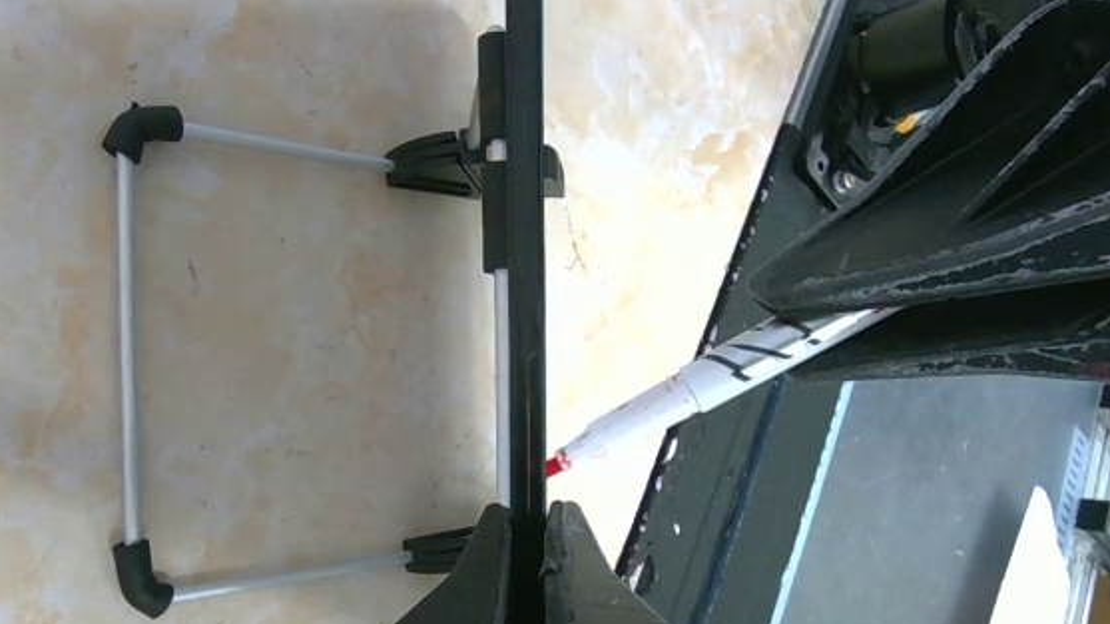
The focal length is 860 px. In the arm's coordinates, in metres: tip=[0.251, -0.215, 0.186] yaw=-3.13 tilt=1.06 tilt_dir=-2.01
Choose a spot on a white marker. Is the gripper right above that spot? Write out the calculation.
White marker: at (776, 343)
Going straight down, the gripper lands at: (219, 484)
Gap right in the picture ≈ 0.041 m
Gap up in the picture ≈ 0.033 m
Picture right, in the arm's axes = (cos(yaw), sin(yaw)) = (cos(-3.13), sin(-3.13)) = (-1.000, -0.012)
Picture up, in the arm's axes = (-sin(yaw), cos(yaw)) = (0.012, -1.000)
Move = gap right × picture right + gap up × picture up = 0.041 × (-1.000, -0.012) + 0.033 × (0.012, -1.000) = (-0.041, -0.033) m
Goal = tip + move = (0.251, -0.215) + (-0.041, -0.033) = (0.210, -0.248) m
Distance to move = √((-0.041)² + (-0.033)²) = 0.053 m
Lined up (within 0.02 m)? 0.053 ≥ 0.02, so no
